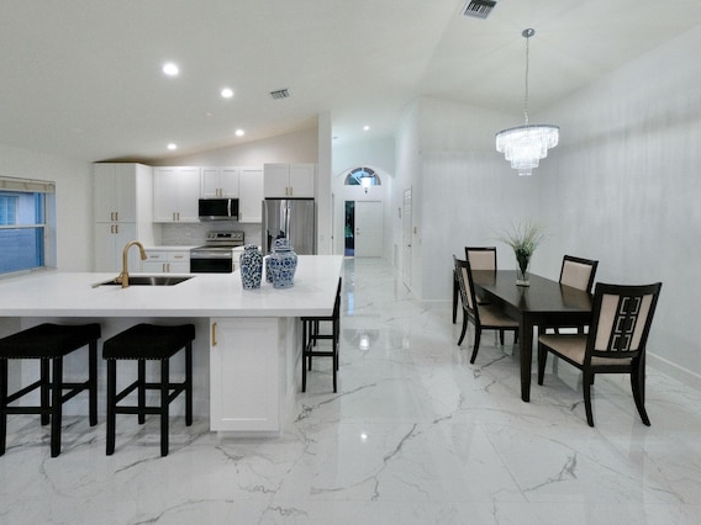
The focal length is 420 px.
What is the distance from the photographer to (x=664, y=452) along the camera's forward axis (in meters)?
2.25

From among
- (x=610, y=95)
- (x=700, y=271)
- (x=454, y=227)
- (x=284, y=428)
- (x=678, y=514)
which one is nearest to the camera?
(x=678, y=514)

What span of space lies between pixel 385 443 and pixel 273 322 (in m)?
0.95

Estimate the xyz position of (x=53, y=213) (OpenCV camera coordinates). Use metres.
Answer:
(-3.81, -0.63, 5.46)

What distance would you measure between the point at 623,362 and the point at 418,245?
3.85 metres

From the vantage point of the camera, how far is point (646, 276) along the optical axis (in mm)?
3696

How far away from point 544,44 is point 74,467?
494 centimetres

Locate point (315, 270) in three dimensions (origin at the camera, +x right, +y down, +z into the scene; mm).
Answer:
(-302, 70, 3618)

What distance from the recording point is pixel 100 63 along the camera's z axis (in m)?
3.49

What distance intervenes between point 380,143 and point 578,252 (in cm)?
576

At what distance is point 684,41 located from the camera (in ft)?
10.6

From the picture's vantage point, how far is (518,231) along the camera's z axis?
19.5ft

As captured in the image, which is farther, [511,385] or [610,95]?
[610,95]

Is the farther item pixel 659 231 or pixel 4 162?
pixel 4 162

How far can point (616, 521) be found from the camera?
5.67 ft

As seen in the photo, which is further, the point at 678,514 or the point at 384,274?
the point at 384,274

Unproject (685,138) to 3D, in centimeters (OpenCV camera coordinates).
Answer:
(268, -99, 324)

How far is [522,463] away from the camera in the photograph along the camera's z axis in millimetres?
2153

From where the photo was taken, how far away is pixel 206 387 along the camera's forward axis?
2.65 metres

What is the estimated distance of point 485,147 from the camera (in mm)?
6047

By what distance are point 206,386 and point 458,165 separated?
4.70 metres

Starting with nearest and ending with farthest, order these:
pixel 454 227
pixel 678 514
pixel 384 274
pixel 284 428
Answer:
1. pixel 678 514
2. pixel 284 428
3. pixel 454 227
4. pixel 384 274

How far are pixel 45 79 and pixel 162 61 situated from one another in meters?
0.94
